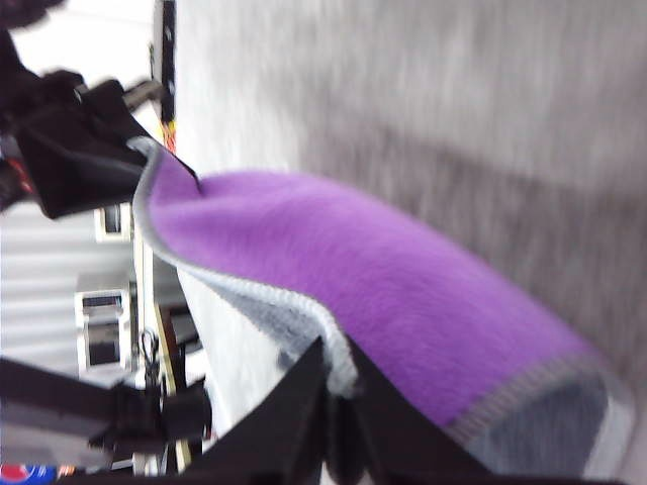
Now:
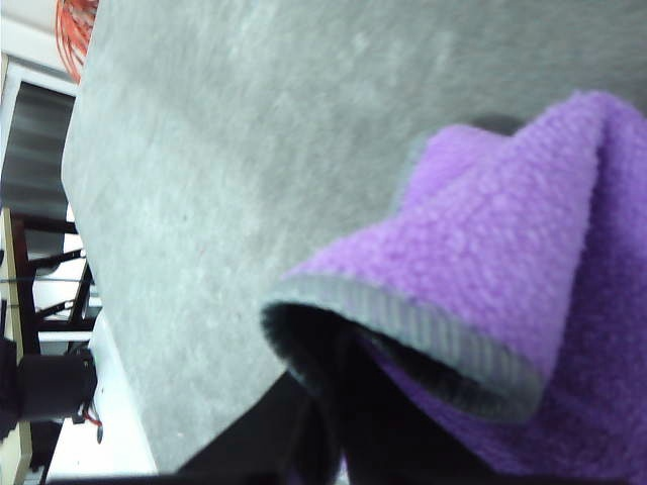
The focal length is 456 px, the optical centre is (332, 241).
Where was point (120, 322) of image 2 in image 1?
[215, 364]
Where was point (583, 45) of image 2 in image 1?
[317, 166]
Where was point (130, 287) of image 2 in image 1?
[215, 338]
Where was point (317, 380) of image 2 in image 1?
on the gripper
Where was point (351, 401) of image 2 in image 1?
on the gripper
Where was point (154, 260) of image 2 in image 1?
[221, 316]
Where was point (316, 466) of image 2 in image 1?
on the gripper
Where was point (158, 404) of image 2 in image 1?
[236, 410]
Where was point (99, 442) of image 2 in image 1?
hidden
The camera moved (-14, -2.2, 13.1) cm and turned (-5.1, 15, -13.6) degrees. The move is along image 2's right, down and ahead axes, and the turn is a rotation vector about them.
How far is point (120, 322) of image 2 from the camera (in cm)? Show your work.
Match in image 1: (215, 364)
Lens distortion: small
Without the rotation = (215, 364) rotated by (5.1, -15, 13.6) degrees = (55, 285)
Parallax in x = 55 - 120 = -65 px
Pixels from centre = 55 - 332 = -277 px
Depth = (focal length · move right - pixels from centre · move ahead) / parallax = (456 · (-14) - (-277) · 13.1) / (-65) = (-6384 - (-3628.7)) / (-65) = -2755.3 / (-65) = 42.4 cm
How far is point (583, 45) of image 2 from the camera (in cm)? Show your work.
Match in image 1: (317, 166)
Lens distortion: small
Without the rotation = (317, 166) rotated by (5.1, -15, 13.6) degrees = (218, 104)
Parallax in x = 218 - 583 = -365 px
Pixels from centre = 218 - 332 = -114 px
Depth = (focal length · move right - pixels from centre · move ahead) / parallax = (456 · (-14) - (-114) · 13.1) / (-365) = (-6384 - (-1493.4)) / (-365) = -4890.6 / (-365) = 13.4 cm
